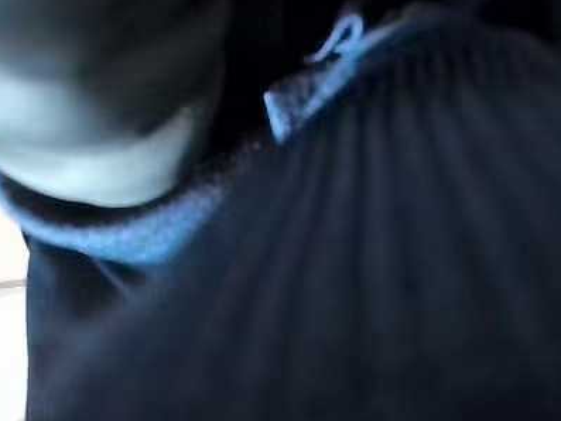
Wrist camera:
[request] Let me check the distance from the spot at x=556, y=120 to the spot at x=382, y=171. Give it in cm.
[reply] Straight line: 2.2 cm.
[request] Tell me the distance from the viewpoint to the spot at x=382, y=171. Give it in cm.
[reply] 6.0 cm.
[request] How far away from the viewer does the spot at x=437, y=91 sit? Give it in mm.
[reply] 72 mm.
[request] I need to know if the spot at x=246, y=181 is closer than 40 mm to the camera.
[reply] no
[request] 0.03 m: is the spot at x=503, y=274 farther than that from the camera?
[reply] yes
